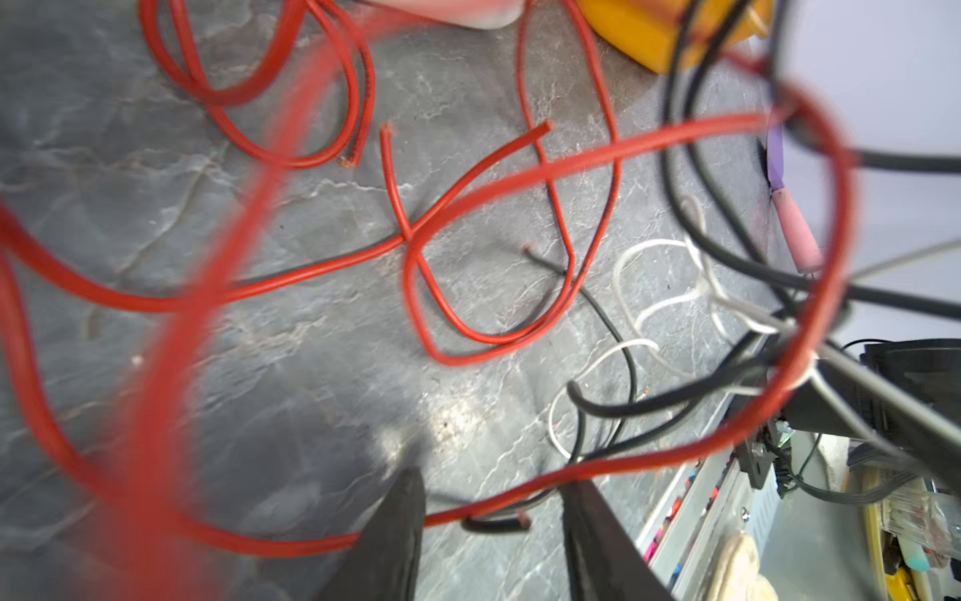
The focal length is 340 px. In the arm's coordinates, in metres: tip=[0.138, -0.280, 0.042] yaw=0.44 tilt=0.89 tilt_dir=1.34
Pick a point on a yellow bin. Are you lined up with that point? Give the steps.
Yellow bin: pixel (635, 23)
Spot straight below the gripper: (431, 466)
Offset right in the image ≈ 0.111 m
Offset up in the image ≈ 0.214 m
Image right, in the arm's axes = (cos(yaw), sin(yaw)) = (cos(0.44), sin(0.44)) = (0.905, 0.426)
Image up, in the arm's axes = (-sin(yaw), cos(yaw)) = (-0.426, 0.905)
Move = offset right × image right + offset up × image up = 0.111 × (0.905, 0.426) + 0.214 × (-0.426, 0.905) = (0.009, 0.241) m
Goal = tip + move = (0.138, -0.280) + (0.009, 0.241) = (0.147, -0.039) m
Distance to move = √(0.009² + 0.241²) = 0.241 m
Lined up (within 0.02 m)? 0.241 ≥ 0.02, so no
